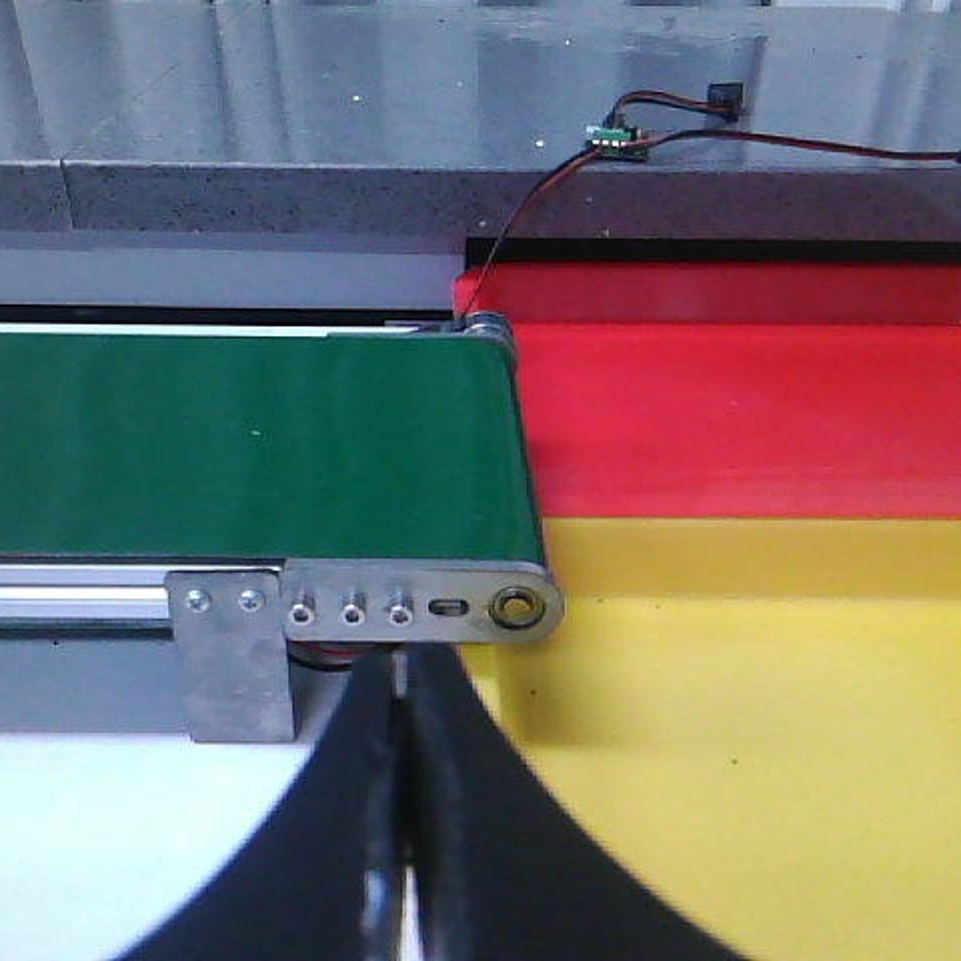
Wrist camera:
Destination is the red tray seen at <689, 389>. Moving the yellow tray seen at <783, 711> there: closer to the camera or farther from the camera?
farther
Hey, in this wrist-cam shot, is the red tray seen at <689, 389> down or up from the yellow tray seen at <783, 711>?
up
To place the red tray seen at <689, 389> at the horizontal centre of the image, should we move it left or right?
left
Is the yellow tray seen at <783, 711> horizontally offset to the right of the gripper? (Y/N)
Y
